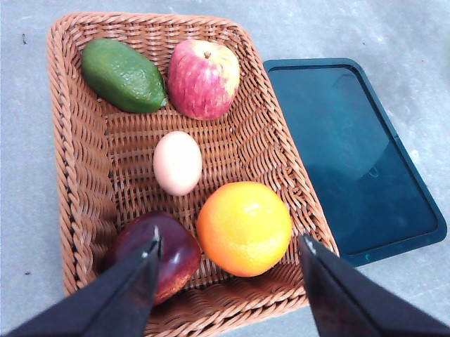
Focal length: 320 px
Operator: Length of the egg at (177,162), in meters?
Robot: Around 0.059m.
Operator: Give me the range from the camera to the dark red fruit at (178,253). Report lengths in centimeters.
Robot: Around 22.1cm.
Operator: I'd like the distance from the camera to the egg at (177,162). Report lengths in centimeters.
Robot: Around 27.1cm.
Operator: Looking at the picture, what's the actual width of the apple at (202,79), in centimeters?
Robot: Around 6.8cm.
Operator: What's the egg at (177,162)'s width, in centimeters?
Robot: Around 4.2cm.
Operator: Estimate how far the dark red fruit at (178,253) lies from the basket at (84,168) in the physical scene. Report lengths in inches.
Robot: Around 4.0in.
